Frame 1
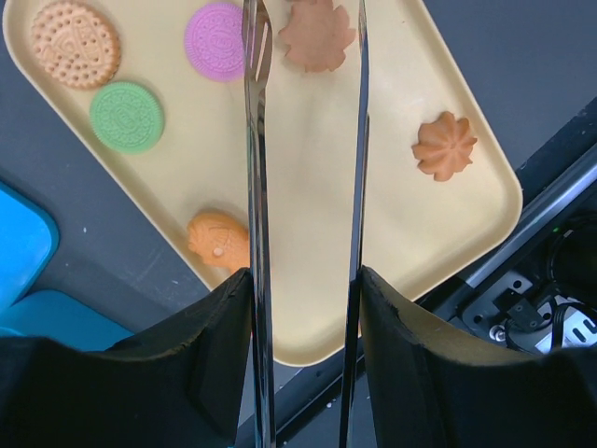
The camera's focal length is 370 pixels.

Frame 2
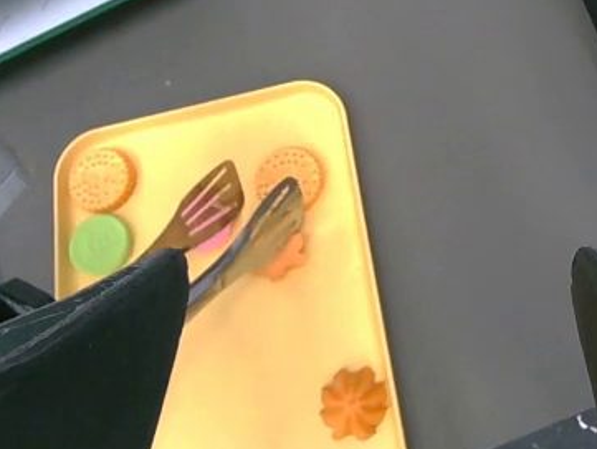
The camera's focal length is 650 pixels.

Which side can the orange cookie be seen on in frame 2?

left

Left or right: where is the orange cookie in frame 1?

left

